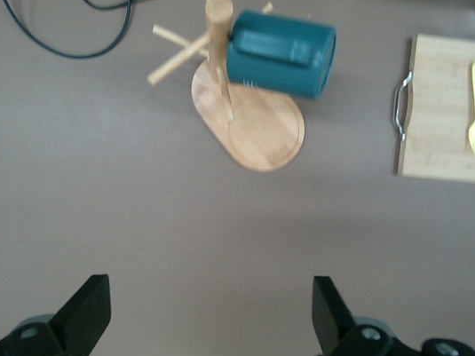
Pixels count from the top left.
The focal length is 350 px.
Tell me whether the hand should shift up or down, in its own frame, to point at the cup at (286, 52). up
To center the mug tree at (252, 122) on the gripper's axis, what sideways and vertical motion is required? right by 1.7 inches / up by 3.9 inches
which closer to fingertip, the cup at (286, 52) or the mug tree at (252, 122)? the cup
